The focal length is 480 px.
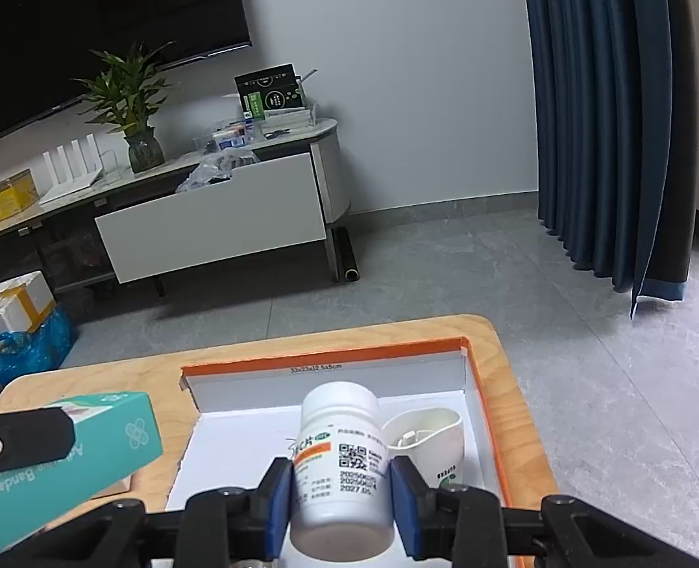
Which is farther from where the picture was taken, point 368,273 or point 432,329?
point 368,273

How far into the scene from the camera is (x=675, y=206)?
0.92 metres

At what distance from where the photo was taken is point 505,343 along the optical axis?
41.49 inches

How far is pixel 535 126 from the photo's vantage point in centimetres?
159.9

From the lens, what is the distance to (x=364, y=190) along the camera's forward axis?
1719mm

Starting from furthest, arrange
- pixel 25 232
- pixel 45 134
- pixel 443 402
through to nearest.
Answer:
pixel 45 134
pixel 25 232
pixel 443 402

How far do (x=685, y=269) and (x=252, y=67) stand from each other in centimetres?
140.6

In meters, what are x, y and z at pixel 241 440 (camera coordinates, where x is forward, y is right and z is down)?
(0.355, -0.084, 0.120)

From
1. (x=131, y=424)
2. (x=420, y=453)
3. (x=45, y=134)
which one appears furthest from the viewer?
(x=45, y=134)

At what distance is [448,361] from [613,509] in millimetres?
514

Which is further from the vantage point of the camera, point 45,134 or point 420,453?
point 45,134

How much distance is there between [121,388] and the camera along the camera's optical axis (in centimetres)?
45.4

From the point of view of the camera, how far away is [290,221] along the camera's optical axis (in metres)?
1.24

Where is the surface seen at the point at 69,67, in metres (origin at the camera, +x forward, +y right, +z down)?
(1.330, -0.931, -0.777)

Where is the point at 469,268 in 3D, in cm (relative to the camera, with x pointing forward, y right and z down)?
(141.3, 35.6, -5.1)

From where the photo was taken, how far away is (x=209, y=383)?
0.38m

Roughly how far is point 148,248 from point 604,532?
4.332ft

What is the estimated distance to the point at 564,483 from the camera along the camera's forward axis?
0.68 metres

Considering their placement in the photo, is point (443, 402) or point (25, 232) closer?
point (443, 402)

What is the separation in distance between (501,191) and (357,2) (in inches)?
33.39

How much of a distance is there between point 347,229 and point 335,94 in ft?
1.66

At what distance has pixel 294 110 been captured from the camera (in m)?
1.44

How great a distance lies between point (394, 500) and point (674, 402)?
94.1 cm
